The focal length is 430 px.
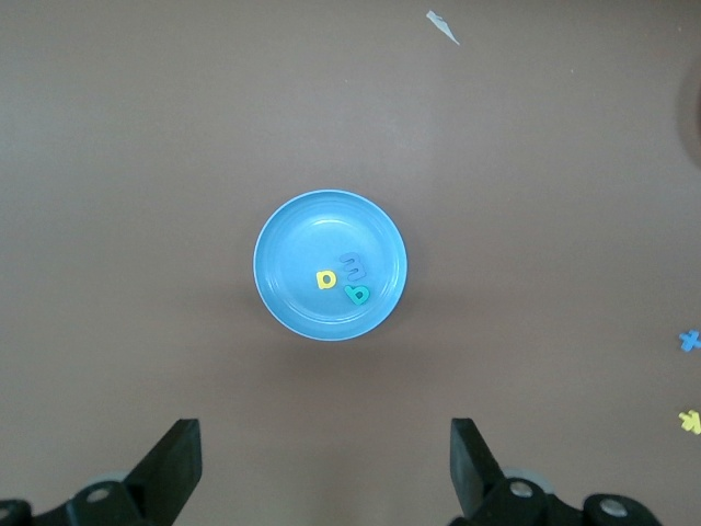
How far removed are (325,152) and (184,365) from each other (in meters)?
0.35

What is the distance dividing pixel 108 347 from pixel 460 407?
50.1cm

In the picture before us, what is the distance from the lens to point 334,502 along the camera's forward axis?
62.2 centimetres

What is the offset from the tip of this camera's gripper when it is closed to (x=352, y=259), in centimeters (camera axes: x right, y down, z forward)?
(0.8, -7.4, 40.0)

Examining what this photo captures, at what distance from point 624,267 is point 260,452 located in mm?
570

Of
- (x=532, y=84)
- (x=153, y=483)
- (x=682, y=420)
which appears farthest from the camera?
(x=682, y=420)

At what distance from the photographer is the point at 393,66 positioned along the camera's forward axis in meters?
0.53

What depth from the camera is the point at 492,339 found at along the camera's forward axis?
0.59m

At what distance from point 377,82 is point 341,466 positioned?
530 mm

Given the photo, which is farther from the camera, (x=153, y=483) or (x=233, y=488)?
(x=233, y=488)

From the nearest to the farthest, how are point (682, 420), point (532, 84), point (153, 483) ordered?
point (153, 483) → point (532, 84) → point (682, 420)

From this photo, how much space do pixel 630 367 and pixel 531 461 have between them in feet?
0.63

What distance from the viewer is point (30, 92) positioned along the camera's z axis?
54.0 centimetres

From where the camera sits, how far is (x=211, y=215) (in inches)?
22.12

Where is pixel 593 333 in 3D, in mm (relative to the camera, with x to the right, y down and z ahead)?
(332, 91, 584)

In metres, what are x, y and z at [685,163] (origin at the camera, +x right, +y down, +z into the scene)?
(0.433, -0.136, 0.550)

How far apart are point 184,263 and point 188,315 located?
71 mm

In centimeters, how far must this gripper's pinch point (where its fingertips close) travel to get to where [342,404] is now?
45.4

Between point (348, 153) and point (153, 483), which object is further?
point (348, 153)

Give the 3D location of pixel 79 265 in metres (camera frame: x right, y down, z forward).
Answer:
(-0.373, -0.003, 0.572)

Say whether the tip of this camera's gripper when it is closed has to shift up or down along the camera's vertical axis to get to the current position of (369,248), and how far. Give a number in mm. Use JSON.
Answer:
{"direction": "up", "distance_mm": 88}

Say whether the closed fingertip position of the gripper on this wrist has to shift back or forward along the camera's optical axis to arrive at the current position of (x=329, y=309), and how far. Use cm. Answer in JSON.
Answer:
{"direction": "forward", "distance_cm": 40.7}

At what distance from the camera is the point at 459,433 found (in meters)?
0.14

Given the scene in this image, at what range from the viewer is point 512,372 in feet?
1.94

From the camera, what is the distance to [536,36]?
0.53 m

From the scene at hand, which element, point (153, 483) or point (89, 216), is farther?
point (89, 216)

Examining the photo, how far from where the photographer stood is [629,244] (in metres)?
0.57
